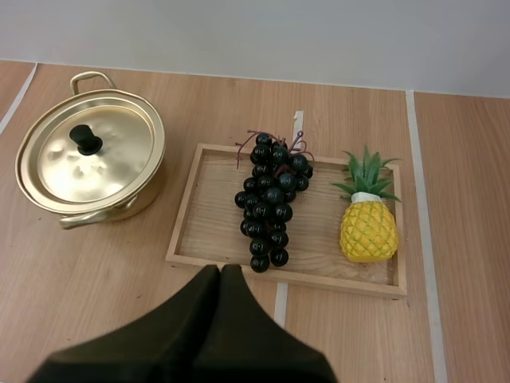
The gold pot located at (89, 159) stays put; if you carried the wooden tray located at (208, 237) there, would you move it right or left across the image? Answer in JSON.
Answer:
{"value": "left"}
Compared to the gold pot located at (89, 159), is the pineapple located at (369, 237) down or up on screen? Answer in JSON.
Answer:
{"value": "down"}
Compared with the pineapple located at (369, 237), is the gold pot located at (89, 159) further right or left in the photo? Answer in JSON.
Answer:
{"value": "left"}
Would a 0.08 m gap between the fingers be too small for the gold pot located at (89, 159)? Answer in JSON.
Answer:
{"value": true}
